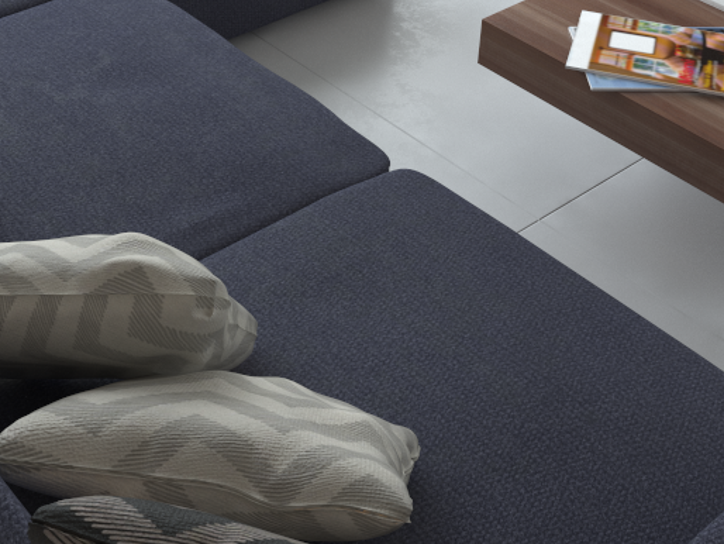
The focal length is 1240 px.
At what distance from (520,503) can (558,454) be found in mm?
93

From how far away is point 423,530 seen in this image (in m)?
1.49

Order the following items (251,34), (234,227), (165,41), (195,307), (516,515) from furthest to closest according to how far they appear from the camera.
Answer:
(251,34), (165,41), (234,227), (516,515), (195,307)

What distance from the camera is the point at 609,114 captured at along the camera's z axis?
222 cm

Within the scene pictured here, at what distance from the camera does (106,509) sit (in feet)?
3.52

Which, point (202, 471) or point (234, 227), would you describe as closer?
point (202, 471)

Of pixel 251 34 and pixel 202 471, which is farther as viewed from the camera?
pixel 251 34

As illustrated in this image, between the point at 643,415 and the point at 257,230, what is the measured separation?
0.65m

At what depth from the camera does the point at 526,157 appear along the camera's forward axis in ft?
8.56

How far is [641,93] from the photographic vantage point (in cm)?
218

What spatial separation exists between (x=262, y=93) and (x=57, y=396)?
77 cm

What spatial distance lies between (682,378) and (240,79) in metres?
0.97

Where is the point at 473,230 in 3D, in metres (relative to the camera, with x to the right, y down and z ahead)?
(0.17, -0.07, 1.94)

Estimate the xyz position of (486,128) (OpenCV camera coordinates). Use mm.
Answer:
(270, -308, 2682)

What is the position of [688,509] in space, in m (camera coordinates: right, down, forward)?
(0.39, 0.28, 1.55)

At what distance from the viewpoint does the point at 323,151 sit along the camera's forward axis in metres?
2.09

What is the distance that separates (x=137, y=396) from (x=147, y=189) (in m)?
0.74

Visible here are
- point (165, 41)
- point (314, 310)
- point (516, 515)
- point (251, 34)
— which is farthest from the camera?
point (251, 34)

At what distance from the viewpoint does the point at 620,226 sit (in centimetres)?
245

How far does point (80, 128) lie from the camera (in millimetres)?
2068

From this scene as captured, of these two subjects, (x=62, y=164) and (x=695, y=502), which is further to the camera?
(x=62, y=164)

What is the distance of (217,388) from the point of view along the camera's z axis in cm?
135

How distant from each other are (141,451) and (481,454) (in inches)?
19.9
